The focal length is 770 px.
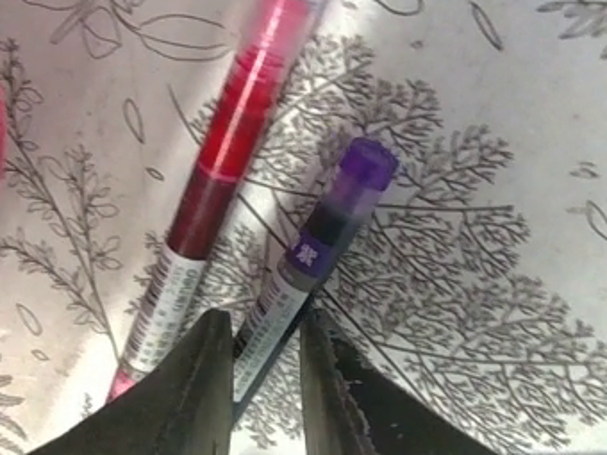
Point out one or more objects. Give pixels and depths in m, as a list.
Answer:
- purple-capped marker (327, 223): 0.138 m
- red marker (231, 136): 0.137 m

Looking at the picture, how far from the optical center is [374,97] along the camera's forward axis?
13.4 centimetres

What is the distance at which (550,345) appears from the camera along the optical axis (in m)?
0.137

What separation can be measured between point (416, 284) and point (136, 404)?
0.210 ft

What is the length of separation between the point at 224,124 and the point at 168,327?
45mm

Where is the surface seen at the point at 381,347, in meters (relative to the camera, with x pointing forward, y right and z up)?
(0.149, 0.015, -0.023)

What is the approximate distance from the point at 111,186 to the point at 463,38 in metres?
0.077

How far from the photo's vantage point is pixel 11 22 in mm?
155

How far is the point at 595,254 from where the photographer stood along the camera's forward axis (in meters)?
0.130

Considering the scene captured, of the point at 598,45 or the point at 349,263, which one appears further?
the point at 349,263

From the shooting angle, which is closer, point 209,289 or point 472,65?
point 472,65

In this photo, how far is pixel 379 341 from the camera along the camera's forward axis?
0.149 metres

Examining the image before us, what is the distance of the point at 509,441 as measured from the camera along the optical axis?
0.479 ft

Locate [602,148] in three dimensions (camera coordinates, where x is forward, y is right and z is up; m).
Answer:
(0.124, 0.047, 0.012)

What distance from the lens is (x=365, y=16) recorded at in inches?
5.14

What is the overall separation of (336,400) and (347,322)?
53 mm

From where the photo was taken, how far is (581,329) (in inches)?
5.30
